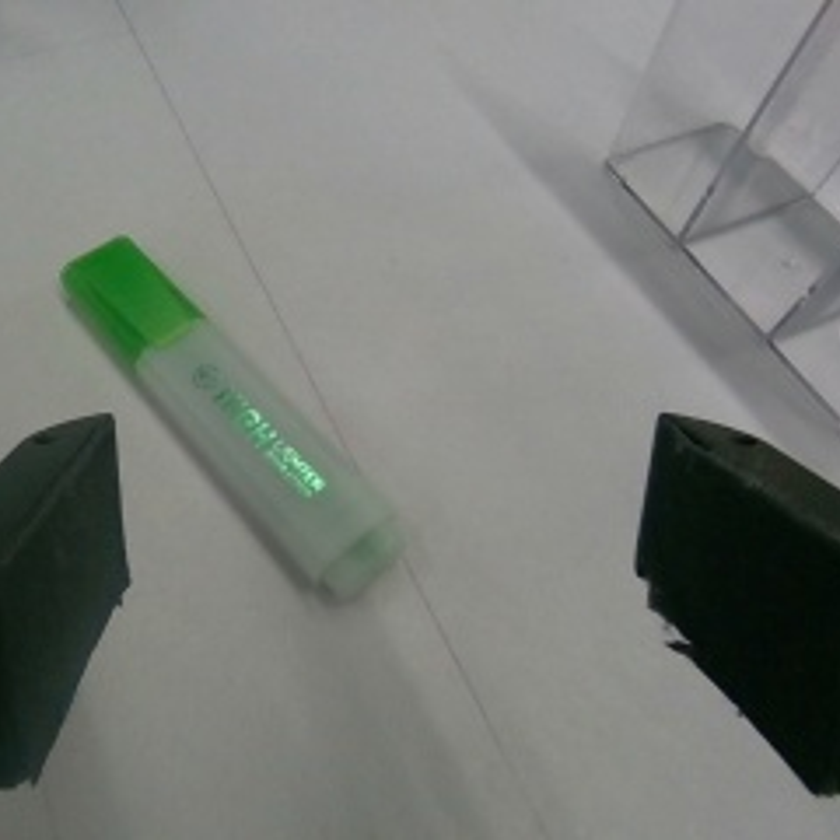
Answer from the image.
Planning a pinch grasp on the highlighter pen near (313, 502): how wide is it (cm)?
2.4 cm
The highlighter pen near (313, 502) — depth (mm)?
175 mm
